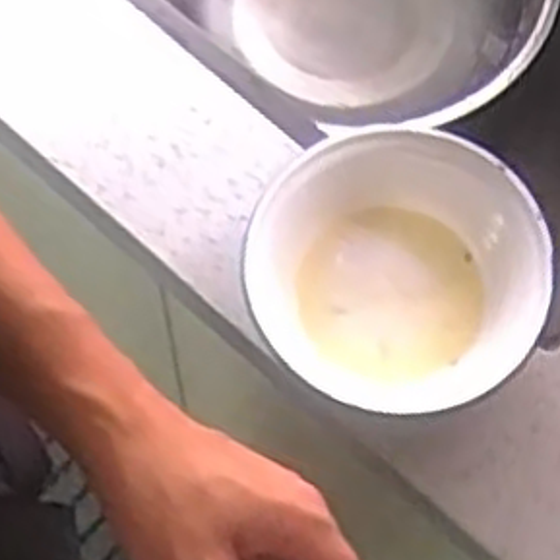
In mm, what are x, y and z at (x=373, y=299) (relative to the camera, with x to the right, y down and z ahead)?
(57, 12, 753)

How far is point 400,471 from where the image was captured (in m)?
0.720

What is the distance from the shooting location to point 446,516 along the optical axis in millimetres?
711

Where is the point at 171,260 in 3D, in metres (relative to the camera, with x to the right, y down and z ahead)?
(-0.067, -0.012, 0.762)

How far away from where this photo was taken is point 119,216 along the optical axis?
77.3 cm

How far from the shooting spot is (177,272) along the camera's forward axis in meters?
0.760

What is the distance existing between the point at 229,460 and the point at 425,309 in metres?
0.270

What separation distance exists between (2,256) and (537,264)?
0.348 meters

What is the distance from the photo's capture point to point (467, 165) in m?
0.734

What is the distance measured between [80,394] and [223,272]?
26.9 centimetres

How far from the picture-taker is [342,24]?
106.4cm

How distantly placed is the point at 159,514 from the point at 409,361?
0.916ft

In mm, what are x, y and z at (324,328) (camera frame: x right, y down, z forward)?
(27, 29, 750)

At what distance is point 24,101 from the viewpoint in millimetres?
801

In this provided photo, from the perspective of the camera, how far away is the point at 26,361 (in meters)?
0.492

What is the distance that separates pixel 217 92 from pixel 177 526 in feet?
1.242

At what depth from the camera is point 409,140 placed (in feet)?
2.453

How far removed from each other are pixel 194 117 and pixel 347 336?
0.175 metres
